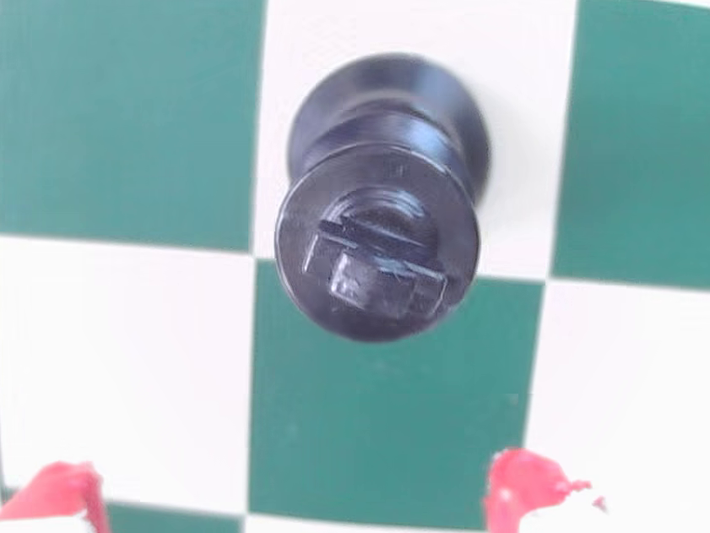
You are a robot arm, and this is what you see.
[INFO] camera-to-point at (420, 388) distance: 136 millimetres
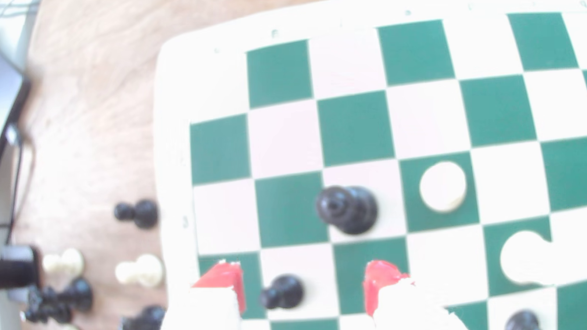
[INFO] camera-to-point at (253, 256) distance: 233 millimetres
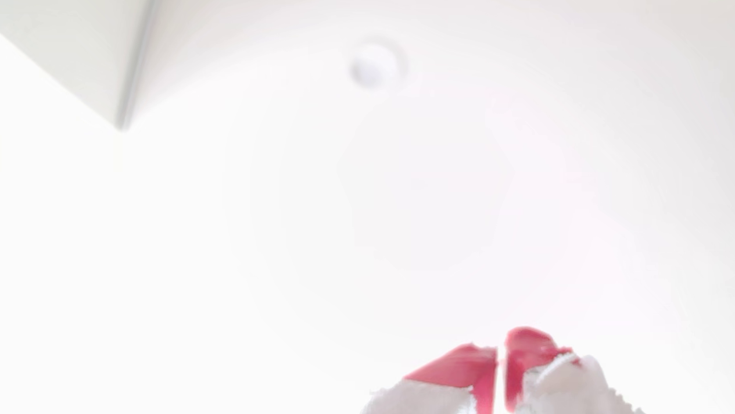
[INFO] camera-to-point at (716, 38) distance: 331 millimetres
